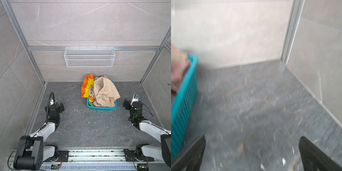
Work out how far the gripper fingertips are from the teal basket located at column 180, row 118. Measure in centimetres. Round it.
Close to 20 cm.

